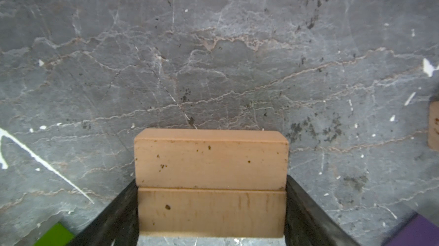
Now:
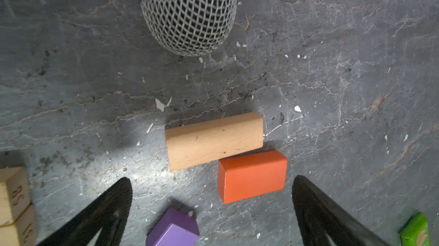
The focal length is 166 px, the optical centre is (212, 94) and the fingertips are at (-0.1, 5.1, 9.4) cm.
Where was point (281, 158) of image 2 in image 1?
out of view
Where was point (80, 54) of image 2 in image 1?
[350, 2]
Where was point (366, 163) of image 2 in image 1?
out of view
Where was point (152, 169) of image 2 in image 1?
[402, 156]
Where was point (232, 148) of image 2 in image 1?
out of view
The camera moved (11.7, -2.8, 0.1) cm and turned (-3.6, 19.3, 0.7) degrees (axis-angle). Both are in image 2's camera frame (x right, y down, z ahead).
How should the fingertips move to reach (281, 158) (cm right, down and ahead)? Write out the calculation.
Match in image 1: out of view, so can't triangulate
Depth by eye ≈ 14.7 cm
Right of the camera ≈ 6.1 cm
Down from the camera ≈ 5.4 cm
Offset = (right, down, depth) - fingertips = (6.1, 5.4, 14.7) - (-0.1, 5.1, 9.4) = (6.2, 0.3, 5.3) cm
Is that point where the fingertips would close? no
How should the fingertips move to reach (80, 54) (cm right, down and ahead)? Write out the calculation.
Match in image 1: (350, 2)
Lens distortion: small
Without the rotation = (350, 2) rotated by (3.6, -19.3, -0.7) degrees = (276, 5)
Shift in x = 276 - 80 = 196 px
Pixels from centre = 276 - 212 = 64 px
Depth = (focal length × move right - pixels from centre × move ahead) / shift = (166 × 11.7 - 64 × 0.1) / 196 = (1942.2 - 6.4) / 196 = 1935.8 / 196 = 9.9 cm
Right of the camera ≈ -7.9 cm
Down from the camera ≈ -2.2 cm
Offset = (right, down, depth) - fingertips = (-7.9, -2.2, 9.9) - (-0.1, 5.1, 9.4) = (-7.8, -7.3, 0.5) cm
Is that point where the fingertips would close? no
